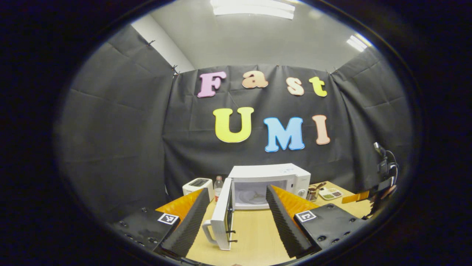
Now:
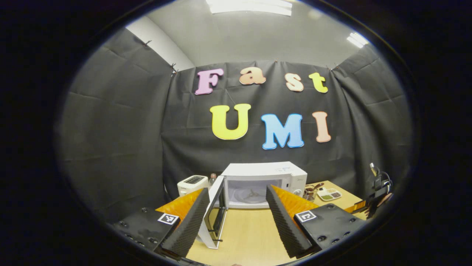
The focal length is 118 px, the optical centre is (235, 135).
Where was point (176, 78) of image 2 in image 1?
[178, 80]
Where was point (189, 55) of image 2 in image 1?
[189, 58]
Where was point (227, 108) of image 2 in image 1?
[230, 111]
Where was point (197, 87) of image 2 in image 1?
[199, 89]
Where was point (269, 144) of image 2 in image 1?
[271, 147]
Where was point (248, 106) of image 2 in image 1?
[251, 109]
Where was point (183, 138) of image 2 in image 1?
[186, 141]
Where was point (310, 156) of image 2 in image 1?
[310, 158]
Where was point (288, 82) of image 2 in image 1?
[289, 86]
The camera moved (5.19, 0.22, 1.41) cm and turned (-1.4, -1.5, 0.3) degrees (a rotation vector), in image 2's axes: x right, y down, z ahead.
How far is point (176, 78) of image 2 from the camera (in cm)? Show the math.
Match in image 1: (178, 80)
Lens distortion: too large to triangulate
Depth by eye ~ 110.6 cm
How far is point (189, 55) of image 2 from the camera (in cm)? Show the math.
Match in image 1: (189, 58)
Lens distortion: too large to triangulate
Depth by eye ~ 198.5 cm
